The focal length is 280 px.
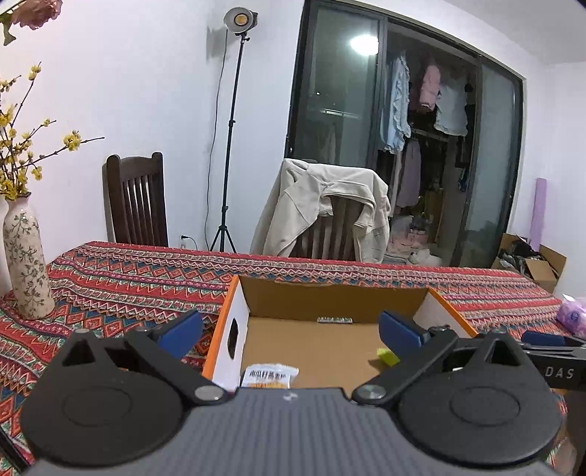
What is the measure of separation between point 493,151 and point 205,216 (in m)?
2.59

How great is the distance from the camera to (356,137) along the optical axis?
199.8cm

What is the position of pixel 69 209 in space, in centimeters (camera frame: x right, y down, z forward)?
(-54.7, -7.3, 51.6)

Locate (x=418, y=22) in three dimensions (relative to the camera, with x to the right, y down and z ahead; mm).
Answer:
(1036, -1787, 1606)

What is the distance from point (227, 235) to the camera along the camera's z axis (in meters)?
1.85

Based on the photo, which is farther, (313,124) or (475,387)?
(313,124)

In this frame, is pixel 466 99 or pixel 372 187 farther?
pixel 466 99

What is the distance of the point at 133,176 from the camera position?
807 millimetres

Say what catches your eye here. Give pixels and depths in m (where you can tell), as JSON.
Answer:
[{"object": "pink bag", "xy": [576, 316]}, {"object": "flowered vase", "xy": [26, 264]}, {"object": "lamp stand", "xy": [229, 145], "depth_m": 1.674}, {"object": "open cardboard box", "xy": [331, 294], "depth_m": 0.422}, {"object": "orange-and-white snack packet", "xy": [269, 375]}, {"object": "beige jacket", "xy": [323, 208], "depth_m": 1.199}]

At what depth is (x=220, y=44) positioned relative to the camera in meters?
1.44

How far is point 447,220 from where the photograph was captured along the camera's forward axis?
136.56 inches

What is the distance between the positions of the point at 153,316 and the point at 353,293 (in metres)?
0.31

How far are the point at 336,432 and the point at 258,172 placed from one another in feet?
6.04

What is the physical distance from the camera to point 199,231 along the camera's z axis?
66.47 inches

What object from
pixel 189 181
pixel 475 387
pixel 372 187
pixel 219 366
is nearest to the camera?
pixel 475 387

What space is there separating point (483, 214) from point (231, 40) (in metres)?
2.65

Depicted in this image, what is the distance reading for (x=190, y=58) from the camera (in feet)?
3.84

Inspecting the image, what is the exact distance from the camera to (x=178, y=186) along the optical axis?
51.23 inches
